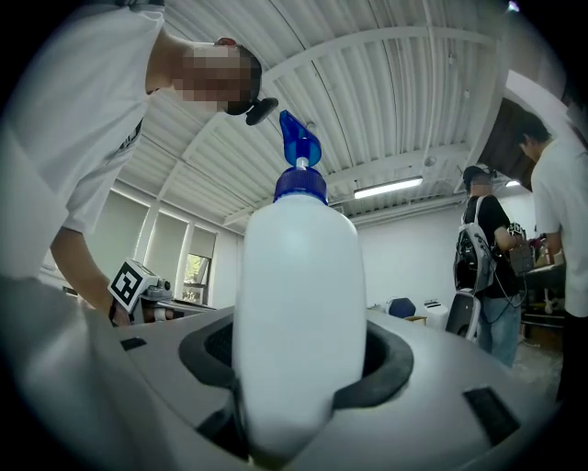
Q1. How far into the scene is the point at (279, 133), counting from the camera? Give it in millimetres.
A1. 1566mm

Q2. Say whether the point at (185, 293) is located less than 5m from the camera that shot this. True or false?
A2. True

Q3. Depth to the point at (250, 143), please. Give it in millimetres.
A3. 1683mm

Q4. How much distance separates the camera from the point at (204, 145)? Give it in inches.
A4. 62.4in

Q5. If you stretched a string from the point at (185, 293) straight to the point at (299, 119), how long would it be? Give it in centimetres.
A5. 417.2cm

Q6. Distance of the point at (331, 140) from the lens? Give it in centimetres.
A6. 164.5cm

